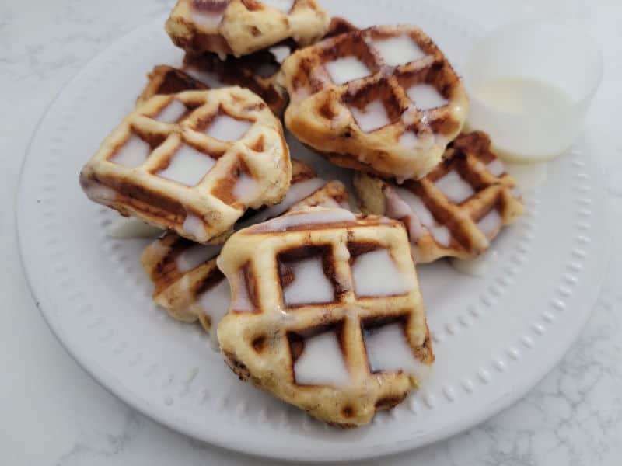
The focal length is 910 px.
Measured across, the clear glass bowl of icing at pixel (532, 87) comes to 6.8 centimeters.
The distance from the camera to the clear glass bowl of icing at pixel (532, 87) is 42.8 centimeters.
